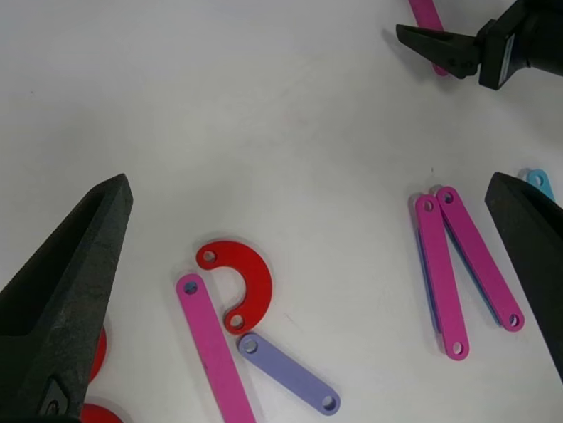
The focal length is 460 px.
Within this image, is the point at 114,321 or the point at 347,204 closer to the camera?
the point at 114,321

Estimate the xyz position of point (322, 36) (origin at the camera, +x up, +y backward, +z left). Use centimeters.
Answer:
(14.9, -39.0, -3.5)

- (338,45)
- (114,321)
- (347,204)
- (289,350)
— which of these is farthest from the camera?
(338,45)

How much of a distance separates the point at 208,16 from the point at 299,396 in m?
0.303

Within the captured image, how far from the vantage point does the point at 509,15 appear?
32.7 centimetres

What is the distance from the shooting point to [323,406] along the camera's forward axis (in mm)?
332

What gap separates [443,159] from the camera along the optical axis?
39.2 cm

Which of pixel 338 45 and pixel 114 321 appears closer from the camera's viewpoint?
pixel 114 321

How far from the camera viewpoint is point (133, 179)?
13.19 inches

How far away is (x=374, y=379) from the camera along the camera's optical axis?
348 millimetres

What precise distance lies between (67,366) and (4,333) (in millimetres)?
13

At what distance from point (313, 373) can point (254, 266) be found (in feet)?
0.295

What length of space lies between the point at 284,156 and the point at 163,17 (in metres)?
0.148

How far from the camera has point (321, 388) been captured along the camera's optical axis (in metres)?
0.333

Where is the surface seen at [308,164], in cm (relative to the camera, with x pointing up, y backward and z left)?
(3.7, -36.6, -2.1)

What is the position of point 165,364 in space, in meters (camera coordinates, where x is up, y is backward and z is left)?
(-0.106, -0.318, 0.080)

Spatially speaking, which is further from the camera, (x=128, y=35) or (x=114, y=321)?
(x=128, y=35)

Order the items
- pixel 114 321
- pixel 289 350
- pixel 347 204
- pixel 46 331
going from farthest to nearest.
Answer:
pixel 347 204 → pixel 289 350 → pixel 114 321 → pixel 46 331

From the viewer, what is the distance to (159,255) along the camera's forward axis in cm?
32.9

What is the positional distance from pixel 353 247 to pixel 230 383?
13.6 centimetres

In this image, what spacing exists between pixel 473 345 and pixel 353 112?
8.37 inches

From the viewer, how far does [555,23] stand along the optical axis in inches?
12.57

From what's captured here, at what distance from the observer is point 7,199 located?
31.4 cm
